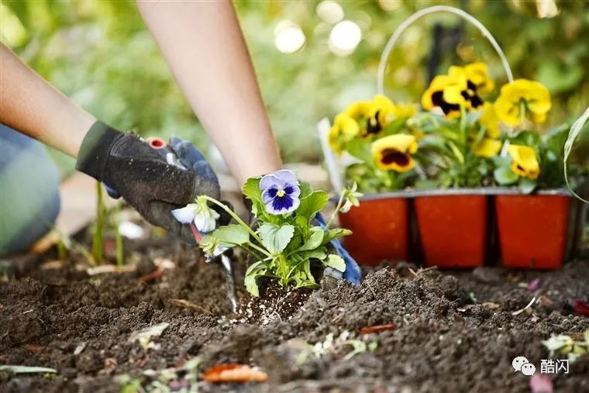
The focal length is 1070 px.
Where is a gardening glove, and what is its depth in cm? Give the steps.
Position in the image: (147, 174)
Edges: (82, 143), (217, 198)
Size in the image = √((217 − 82)² + (198 − 143)²) = 146 px
Real size ≈ 17.7 cm
Depth = focal length × real size ÷ size in the image = 1070 × 17.7 ÷ 146 = 129.7 cm
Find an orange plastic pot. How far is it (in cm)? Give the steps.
Position in the image: (532, 230)
Edges: (528, 195), (538, 268)
Size in the image = √((538 − 528)² + (268 − 195)²) = 74 px
Real size ≈ 10.1 cm
Depth = focal length × real size ÷ size in the image = 1070 × 10.1 ÷ 74 = 146.0 cm
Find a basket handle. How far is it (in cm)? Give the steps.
Position in the image: (431, 12)
Edges: (384, 46), (488, 32)
Size in the image = √((488 − 384)² + (46 − 32)²) = 105 px
Real size ≈ 15.1 cm
Depth = focal length × real size ÷ size in the image = 1070 × 15.1 ÷ 105 = 153.9 cm
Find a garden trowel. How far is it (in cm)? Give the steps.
Position in the image: (218, 251)
Edges: (158, 138), (239, 308)
Size in the image = √((239 − 158)² + (308 − 138)²) = 188 px
Real size ≈ 23.3 cm
Depth = focal length × real size ÷ size in the image = 1070 × 23.3 ÷ 188 = 132.6 cm
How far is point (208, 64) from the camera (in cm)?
136.3
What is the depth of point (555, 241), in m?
1.471
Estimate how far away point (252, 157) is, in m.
1.334
